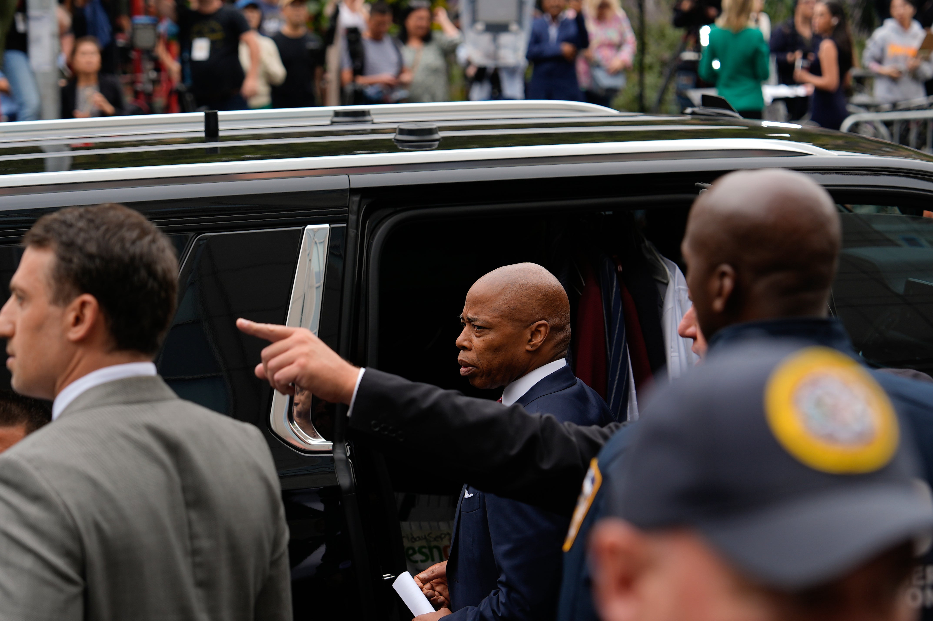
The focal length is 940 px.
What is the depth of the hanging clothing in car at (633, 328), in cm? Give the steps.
Edge pixels: (621, 276), (643, 388)
Actual size ≈ 34.7 cm
Apparent size = √((643 - 621)² + (388 - 276)²) = 114 px
Distance = focal length · actual size / apparent size = 940 · 34.7 / 114 = 286.1 cm
